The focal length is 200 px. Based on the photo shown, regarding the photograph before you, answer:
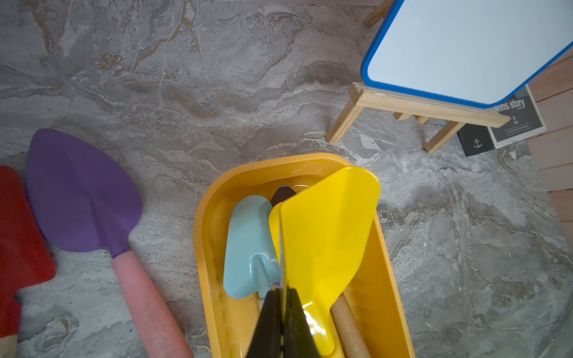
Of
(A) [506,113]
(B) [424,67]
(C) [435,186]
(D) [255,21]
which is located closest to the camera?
(B) [424,67]

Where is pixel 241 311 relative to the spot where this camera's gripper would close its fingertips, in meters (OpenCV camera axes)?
(-0.039, 0.070, 0.105)

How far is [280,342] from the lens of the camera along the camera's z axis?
67 millimetres

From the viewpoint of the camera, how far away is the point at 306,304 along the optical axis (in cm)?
12.2

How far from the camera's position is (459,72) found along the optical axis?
0.651 ft

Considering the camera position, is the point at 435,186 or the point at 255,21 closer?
the point at 255,21

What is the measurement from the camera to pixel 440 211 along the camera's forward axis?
0.313 m

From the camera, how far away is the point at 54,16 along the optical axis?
0.195 m

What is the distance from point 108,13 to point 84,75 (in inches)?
2.79

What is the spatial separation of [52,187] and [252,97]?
0.200 metres

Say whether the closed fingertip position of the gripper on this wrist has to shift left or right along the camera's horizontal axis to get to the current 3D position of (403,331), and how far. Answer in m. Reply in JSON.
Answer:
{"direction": "right", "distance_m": 0.112}

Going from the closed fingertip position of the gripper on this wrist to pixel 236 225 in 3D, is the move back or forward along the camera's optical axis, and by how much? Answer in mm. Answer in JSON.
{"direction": "forward", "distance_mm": 82}

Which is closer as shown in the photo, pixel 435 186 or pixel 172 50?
pixel 172 50

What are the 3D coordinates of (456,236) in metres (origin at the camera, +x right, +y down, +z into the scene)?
(0.275, 0.078, 0.314)

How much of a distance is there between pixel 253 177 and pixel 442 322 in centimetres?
32.4

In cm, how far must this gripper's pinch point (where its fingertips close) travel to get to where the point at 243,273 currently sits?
9.2

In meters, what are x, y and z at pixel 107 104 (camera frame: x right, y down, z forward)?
(-0.171, -0.072, 0.197)

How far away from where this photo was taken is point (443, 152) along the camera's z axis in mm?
338

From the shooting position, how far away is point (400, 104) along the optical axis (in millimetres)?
201

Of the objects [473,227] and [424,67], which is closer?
[424,67]

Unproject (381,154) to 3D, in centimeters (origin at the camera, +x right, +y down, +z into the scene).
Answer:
(14.7, -3.9, 29.5)

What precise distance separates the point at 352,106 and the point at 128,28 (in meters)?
0.254

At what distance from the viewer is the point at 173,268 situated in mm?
192

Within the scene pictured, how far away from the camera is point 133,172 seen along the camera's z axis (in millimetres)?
194

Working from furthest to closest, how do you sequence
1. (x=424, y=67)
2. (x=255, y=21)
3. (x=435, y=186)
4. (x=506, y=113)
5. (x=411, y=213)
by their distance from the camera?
(x=506, y=113)
(x=435, y=186)
(x=411, y=213)
(x=255, y=21)
(x=424, y=67)

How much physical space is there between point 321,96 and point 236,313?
26.5 cm
